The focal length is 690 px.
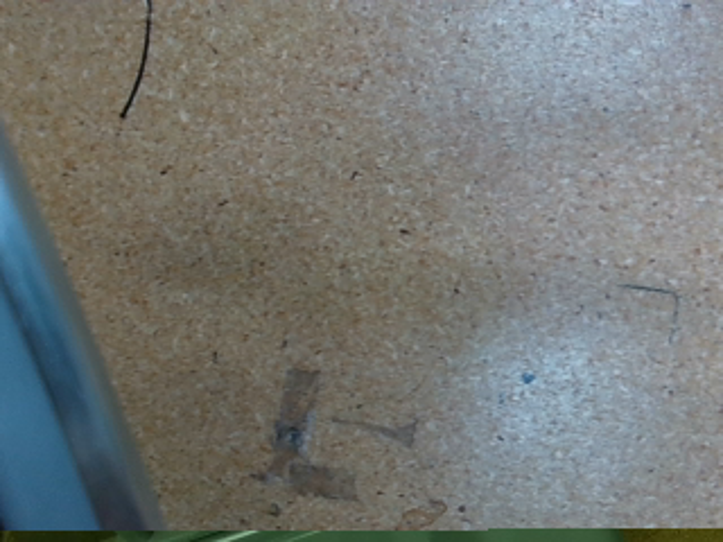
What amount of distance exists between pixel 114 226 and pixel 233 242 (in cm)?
4.2

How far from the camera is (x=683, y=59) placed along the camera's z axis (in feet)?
0.643

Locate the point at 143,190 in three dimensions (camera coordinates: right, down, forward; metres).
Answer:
(-0.076, -0.026, 0.228)

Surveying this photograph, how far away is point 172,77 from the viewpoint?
0.723 ft

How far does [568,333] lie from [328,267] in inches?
3.06

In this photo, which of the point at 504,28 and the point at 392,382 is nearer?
the point at 504,28

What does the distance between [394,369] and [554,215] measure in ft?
0.230

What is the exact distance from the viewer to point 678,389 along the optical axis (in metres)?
0.211

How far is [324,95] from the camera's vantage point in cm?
21.4

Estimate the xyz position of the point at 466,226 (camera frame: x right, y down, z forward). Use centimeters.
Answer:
(2.9, -1.3, 21.3)

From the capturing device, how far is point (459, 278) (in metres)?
0.216

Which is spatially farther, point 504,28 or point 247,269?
point 247,269

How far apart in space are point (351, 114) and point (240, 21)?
0.044 m

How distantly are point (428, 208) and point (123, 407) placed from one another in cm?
12.7

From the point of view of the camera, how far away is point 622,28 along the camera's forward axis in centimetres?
19.7

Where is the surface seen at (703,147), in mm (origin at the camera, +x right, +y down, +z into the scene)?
(94, -35, 199)

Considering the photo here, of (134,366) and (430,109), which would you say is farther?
(134,366)

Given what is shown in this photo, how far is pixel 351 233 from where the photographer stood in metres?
0.220

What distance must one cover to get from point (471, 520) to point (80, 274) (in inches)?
6.10

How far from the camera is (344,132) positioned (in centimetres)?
21.5

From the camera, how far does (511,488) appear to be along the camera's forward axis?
22.4 cm
